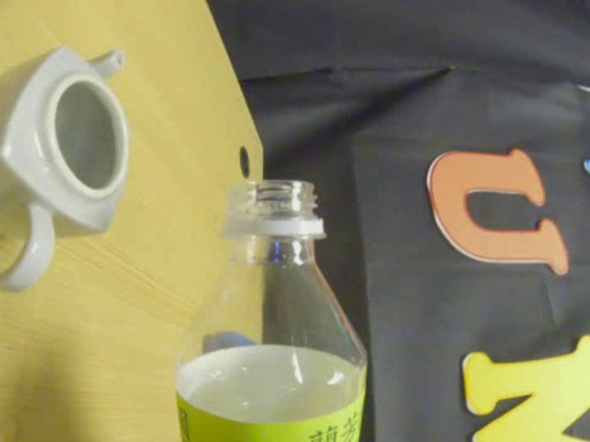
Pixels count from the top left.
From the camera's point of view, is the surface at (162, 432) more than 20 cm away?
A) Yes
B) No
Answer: A) Yes
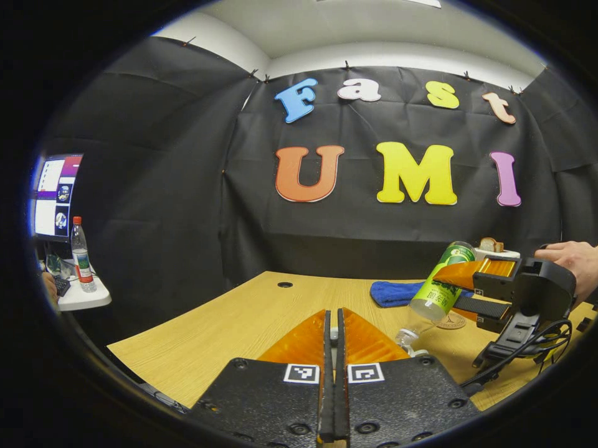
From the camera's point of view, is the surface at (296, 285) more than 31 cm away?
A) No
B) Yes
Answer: B) Yes
